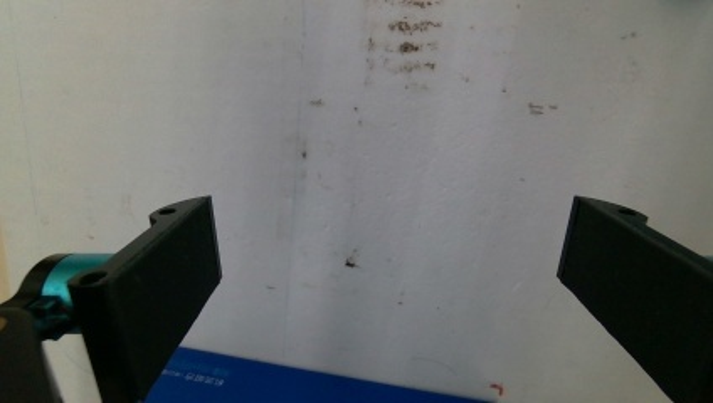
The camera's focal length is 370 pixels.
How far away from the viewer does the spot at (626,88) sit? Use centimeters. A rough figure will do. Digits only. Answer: 20
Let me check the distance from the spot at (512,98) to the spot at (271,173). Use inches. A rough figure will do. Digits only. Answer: 6
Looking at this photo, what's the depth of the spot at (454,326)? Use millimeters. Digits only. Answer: 242
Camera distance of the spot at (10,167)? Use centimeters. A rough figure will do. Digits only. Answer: 24
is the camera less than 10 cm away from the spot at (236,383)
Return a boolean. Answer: False
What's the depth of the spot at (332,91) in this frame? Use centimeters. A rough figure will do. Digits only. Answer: 21
